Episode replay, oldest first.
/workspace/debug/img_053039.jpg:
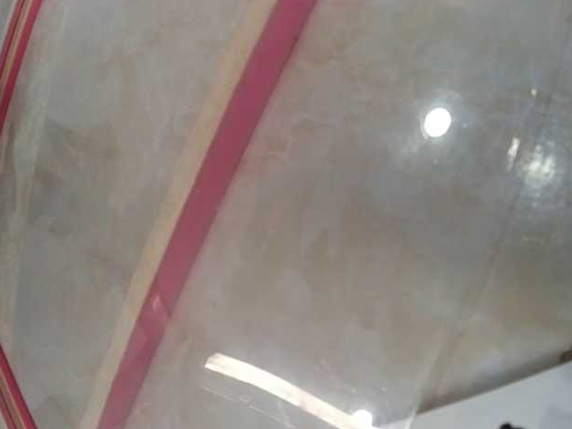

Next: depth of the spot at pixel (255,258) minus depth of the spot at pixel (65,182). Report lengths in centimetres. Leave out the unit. -11.5
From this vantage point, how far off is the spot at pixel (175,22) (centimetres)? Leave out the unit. 23.8
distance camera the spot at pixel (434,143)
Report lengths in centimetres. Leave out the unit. 14.8
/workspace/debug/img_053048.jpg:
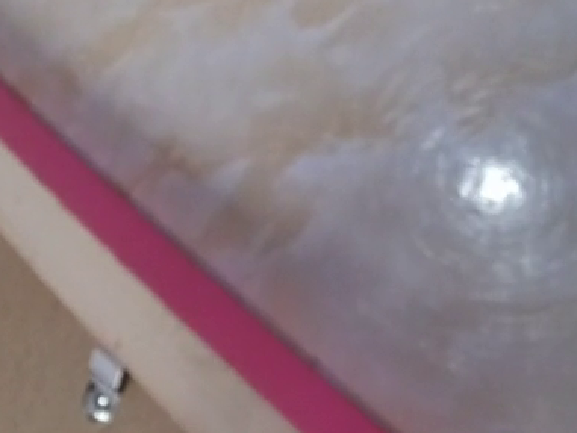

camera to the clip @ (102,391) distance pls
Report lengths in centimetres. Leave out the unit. 14.5
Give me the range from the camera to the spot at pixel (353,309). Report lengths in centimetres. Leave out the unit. 12.6
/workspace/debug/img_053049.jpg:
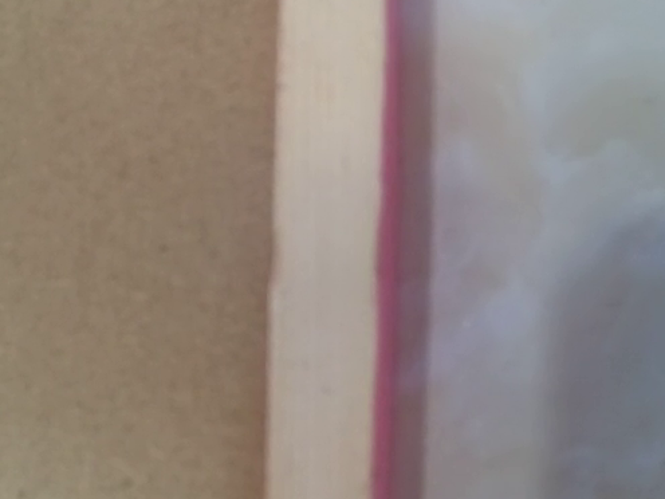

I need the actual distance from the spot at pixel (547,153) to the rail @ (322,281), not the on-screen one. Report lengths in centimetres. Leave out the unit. 3.8
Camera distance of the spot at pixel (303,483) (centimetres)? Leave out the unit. 9.8
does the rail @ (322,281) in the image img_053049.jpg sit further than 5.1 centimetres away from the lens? Yes
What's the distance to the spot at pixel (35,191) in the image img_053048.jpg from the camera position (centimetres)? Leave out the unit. 15.1
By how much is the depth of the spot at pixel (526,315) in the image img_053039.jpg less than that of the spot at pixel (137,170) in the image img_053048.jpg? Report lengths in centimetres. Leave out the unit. 2.6
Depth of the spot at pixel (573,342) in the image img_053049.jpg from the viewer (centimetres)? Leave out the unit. 9.6
